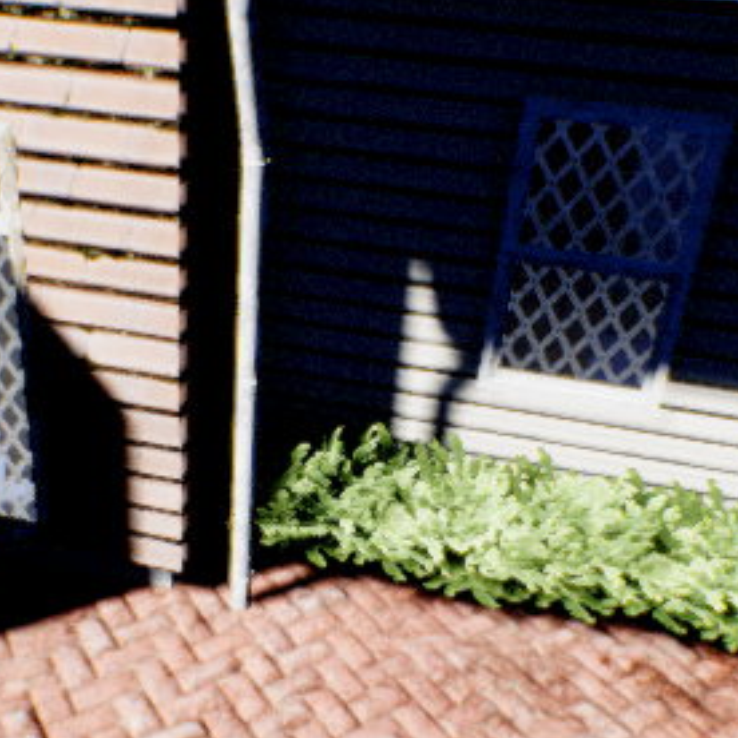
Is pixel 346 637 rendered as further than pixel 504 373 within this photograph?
No

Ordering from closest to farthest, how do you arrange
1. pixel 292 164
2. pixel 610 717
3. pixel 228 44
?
pixel 610 717 → pixel 228 44 → pixel 292 164

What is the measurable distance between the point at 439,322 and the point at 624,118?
143 centimetres

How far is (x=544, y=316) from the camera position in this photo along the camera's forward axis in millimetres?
5470

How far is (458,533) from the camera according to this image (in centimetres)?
475

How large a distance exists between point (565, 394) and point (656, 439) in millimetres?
609

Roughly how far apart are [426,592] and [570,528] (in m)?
0.95

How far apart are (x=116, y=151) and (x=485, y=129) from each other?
76.1 inches

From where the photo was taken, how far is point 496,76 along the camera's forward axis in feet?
15.4

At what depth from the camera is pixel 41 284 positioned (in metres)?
4.31

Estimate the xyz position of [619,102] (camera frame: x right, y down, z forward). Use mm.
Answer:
(1263, -1306, 4606)

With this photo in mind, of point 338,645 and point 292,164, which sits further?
point 292,164

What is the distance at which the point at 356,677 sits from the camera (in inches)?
167

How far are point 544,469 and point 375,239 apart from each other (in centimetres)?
167

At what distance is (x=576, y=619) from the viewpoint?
4.88m

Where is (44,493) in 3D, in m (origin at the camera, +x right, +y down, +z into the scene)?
(-1.82, 0.72, 4.70)

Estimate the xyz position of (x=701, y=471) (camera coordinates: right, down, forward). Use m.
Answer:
(1.97, 0.64, 5.09)

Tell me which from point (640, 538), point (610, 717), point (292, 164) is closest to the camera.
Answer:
point (610, 717)

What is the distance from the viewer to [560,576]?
464cm

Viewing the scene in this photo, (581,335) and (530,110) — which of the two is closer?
(530,110)

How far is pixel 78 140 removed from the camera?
13.3 ft

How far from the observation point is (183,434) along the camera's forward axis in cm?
445

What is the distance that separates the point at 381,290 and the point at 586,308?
125 centimetres
